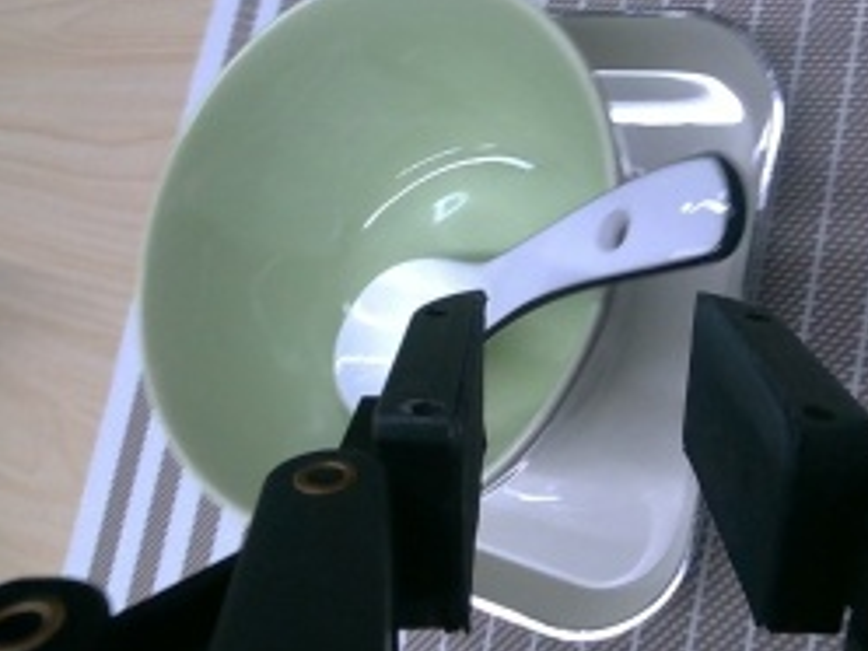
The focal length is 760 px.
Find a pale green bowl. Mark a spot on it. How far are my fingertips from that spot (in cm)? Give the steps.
Where the fingertips would meet: at (573, 341), depth ≈ 11.2 cm
Pale green bowl: at (397, 138), depth ≈ 20.4 cm
Ahead = object depth - fingertip depth = 20.4 - 11.2 = 9.2 cm
Right of the fingertips ≈ -4.0 cm
Down from the fingertips ≈ -4.9 cm
Total distance = √(ahead² + right² + down²) = √(9.2² + (-4.0)² + (-4.9)²) = 11.2 cm
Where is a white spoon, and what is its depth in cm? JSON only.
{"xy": [666, 222], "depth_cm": 11.4}
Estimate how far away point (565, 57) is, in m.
0.14
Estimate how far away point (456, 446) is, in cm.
7.5
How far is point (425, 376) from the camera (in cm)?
8.3
